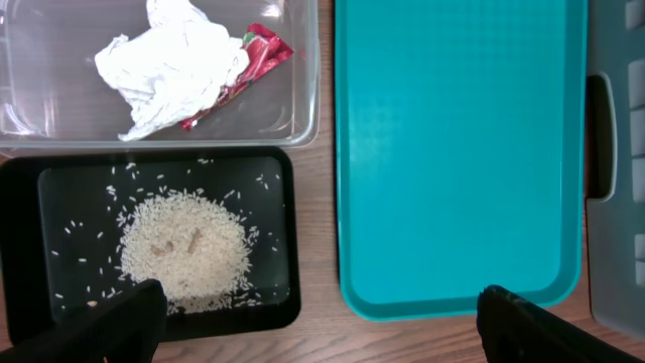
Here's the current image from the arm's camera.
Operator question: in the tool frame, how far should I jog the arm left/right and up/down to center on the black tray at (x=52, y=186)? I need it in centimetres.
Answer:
27.7 cm left; 7.7 cm down
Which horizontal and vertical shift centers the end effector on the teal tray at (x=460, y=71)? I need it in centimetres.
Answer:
16.0 cm right; 2.1 cm up
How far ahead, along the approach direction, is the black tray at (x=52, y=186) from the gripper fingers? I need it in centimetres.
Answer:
22.4 cm
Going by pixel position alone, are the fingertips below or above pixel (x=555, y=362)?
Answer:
above
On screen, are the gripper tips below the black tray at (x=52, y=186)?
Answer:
yes
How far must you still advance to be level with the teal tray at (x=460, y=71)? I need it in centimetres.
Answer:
33.0 cm
